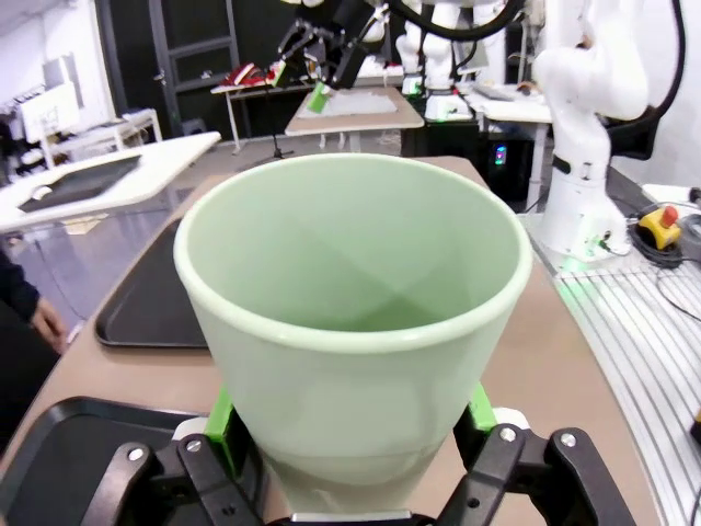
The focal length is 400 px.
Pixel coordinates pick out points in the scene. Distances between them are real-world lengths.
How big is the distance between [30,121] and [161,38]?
214.7cm

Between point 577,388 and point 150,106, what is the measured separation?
561.8 centimetres

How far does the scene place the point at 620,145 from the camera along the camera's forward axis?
1.94m

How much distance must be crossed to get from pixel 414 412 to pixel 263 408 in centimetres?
3.2

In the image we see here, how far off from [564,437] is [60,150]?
448.3 cm

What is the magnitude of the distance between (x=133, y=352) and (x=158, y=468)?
1.192 feet

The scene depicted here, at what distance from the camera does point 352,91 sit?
7.999ft

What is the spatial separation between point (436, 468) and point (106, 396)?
0.33 metres

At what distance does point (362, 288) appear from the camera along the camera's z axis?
0.14 m

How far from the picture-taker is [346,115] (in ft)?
5.95

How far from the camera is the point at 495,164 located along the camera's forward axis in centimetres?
263.7

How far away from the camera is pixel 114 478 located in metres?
0.08

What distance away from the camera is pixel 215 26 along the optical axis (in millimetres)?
4019

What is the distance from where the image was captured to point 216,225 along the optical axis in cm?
9.8

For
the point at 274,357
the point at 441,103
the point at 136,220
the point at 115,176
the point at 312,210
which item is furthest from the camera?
the point at 136,220

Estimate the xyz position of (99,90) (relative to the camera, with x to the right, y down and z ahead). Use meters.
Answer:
(-3.358, -2.393, 4.150)

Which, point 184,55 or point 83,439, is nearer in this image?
point 83,439

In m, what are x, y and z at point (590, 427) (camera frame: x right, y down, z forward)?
(0.201, 0.133, 0.272)

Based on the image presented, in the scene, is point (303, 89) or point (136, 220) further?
point (303, 89)

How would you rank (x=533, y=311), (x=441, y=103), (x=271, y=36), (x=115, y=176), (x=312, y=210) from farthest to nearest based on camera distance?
(x=271, y=36) > (x=441, y=103) > (x=115, y=176) > (x=533, y=311) > (x=312, y=210)

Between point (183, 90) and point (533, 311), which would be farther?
point (183, 90)

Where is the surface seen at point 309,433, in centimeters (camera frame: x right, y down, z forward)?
(-0.9, 3.5, 8.0)

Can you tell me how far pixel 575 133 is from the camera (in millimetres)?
608
